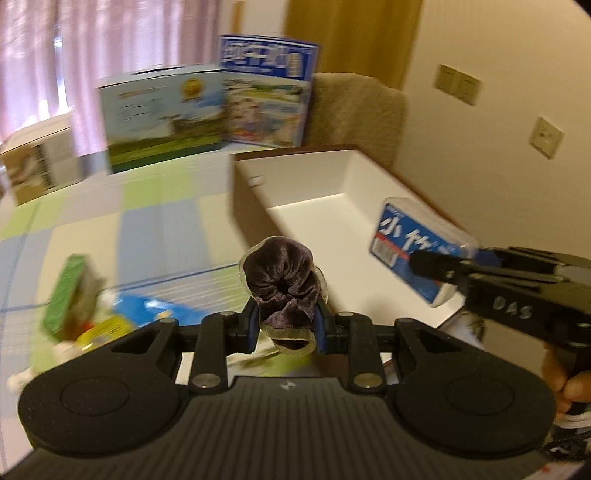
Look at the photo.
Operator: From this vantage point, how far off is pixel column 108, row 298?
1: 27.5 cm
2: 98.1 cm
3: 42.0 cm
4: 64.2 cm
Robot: 1
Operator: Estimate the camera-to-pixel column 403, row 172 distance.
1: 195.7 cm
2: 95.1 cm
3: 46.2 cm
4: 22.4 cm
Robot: 2
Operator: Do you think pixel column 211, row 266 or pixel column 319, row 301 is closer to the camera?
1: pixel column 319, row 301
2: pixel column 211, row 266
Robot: 1
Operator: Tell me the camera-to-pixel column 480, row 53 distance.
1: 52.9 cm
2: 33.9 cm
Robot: 1
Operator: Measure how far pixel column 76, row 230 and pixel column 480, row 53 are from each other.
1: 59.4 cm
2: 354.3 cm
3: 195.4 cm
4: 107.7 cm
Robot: 4
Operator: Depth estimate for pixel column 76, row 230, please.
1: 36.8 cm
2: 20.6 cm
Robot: 1
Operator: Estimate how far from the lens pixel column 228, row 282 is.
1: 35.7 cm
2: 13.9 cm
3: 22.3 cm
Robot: 1
